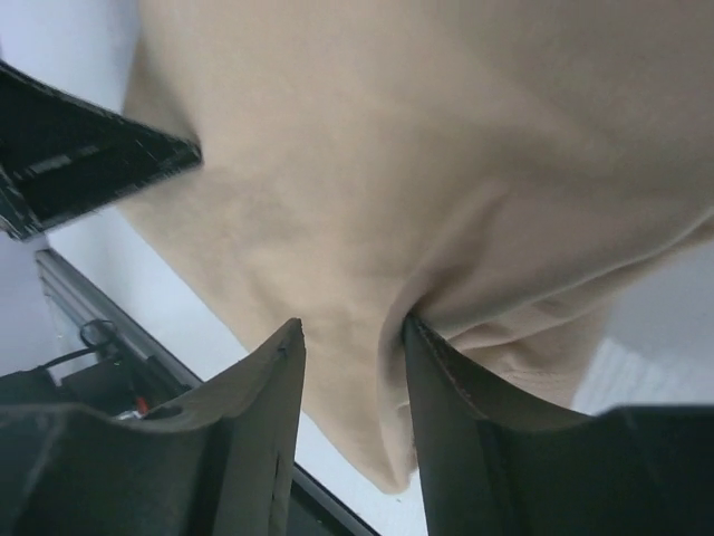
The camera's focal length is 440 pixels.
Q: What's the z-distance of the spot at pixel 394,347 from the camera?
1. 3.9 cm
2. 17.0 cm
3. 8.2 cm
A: 2. 17.0 cm
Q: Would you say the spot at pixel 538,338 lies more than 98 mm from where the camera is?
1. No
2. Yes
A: 2. Yes
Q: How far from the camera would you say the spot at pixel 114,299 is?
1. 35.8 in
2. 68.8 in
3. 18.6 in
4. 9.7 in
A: 3. 18.6 in
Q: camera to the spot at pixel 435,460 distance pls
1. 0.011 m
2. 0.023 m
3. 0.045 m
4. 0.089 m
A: 4. 0.089 m
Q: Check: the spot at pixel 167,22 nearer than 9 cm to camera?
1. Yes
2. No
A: 2. No
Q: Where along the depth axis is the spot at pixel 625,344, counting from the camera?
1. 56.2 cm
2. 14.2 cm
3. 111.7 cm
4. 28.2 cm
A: 2. 14.2 cm
